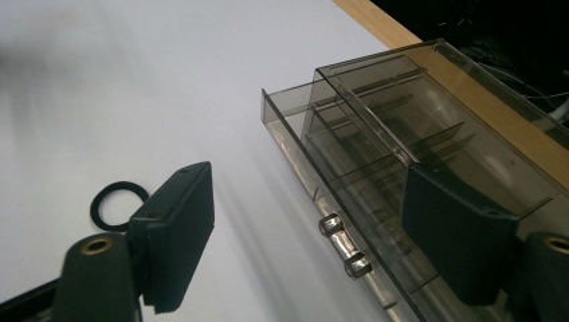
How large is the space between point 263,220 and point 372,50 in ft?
1.005

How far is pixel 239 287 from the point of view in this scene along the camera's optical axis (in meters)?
0.217

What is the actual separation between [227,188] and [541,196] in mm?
251

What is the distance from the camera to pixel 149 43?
384mm

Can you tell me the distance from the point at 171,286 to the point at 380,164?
153mm

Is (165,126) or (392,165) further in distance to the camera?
(165,126)

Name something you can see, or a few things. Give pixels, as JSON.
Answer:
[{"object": "top drawer", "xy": [349, 195]}]

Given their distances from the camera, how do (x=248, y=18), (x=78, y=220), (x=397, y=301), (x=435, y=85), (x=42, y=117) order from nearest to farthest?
(x=397, y=301) < (x=78, y=220) < (x=435, y=85) < (x=42, y=117) < (x=248, y=18)

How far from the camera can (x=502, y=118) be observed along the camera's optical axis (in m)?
0.226

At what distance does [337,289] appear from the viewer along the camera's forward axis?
0.223 m

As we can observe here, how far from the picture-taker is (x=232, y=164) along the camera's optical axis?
11.11 inches

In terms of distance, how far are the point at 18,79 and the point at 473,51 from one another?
6.354 ft

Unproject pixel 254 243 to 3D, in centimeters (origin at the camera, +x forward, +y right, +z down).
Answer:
(23.8, -2.4, 6.7)

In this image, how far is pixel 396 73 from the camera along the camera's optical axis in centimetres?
24.9

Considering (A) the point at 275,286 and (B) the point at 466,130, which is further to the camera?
(B) the point at 466,130

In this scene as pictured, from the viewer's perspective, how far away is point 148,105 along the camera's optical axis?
318 millimetres

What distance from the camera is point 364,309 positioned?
0.708ft

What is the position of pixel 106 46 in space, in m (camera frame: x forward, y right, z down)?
(0.371, -0.227, -0.149)
